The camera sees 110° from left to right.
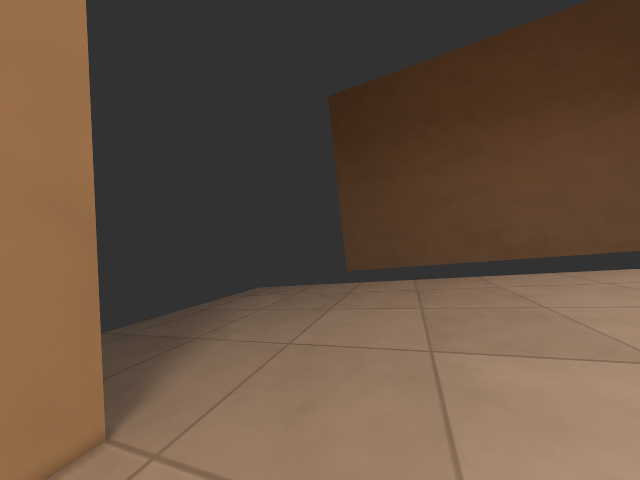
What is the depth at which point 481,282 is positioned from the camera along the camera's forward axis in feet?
6.54

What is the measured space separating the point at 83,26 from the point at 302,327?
1365mm

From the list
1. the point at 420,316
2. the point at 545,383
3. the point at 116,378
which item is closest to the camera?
the point at 545,383

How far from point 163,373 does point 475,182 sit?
14.650ft

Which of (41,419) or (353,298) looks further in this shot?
(353,298)

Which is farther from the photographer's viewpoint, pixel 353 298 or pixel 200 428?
pixel 353 298

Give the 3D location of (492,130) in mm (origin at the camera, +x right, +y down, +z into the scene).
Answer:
(2767, -1757, 3608)

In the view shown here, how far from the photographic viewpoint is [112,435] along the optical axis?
56.9cm

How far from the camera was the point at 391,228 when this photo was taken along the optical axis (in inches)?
163.05

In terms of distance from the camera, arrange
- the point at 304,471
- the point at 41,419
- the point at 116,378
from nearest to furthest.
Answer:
the point at 304,471
the point at 41,419
the point at 116,378

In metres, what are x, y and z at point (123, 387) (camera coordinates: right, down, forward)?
(-0.702, 0.527, 0.803)

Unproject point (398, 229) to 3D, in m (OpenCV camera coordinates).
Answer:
(1.430, -0.191, 4.097)

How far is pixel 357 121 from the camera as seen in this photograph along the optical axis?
440.6 cm

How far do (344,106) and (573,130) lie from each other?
358.6cm

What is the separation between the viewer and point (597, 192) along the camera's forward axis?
315.3 centimetres

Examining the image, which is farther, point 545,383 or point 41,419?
point 545,383

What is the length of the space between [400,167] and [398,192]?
45.6 centimetres

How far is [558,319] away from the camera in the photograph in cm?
100.9

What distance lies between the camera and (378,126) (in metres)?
4.26

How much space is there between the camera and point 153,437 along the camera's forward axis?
0.55m

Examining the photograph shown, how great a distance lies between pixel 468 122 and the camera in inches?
146.83

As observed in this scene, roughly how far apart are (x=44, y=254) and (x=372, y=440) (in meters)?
0.82

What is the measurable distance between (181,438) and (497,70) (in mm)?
5437
